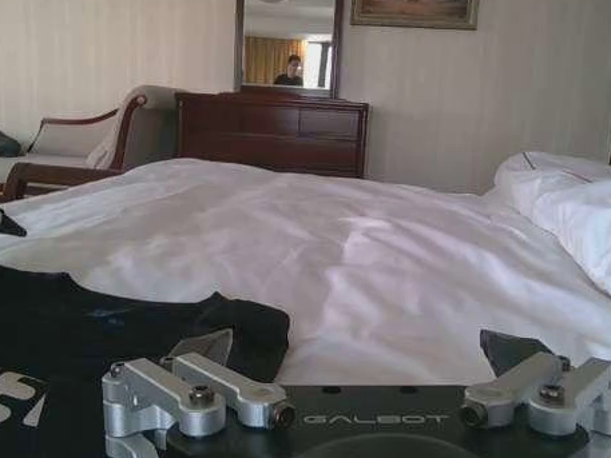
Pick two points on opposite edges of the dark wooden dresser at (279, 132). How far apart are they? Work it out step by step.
Real span ≈ 112.1 cm
Opposite edges: (181, 124), (365, 139)
Span in the image = √((365 - 181)² + (139 - 124)²) = 185 px
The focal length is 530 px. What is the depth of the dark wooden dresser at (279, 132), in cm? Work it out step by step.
Distance = focal length · real span / span in the image = 530 · 112.1 / 185 = 321.2 cm
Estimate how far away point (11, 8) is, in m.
3.632
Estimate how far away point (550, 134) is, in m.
3.380
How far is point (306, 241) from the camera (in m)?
0.806
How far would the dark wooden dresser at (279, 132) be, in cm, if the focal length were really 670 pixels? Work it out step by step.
Distance = focal length · real span / span in the image = 670 · 112.1 / 185 = 406.0 cm
